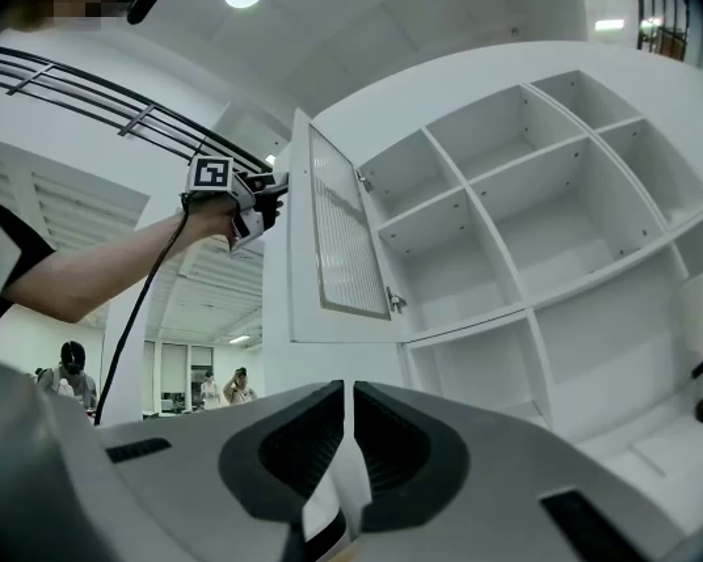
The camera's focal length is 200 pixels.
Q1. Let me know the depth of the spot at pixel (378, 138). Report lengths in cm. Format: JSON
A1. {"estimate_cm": 110.9}

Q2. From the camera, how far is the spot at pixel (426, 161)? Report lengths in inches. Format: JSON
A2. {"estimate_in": 27.2}

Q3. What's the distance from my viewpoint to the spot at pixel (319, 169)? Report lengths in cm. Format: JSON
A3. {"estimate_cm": 44.0}

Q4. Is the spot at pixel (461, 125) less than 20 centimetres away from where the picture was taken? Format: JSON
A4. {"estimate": false}

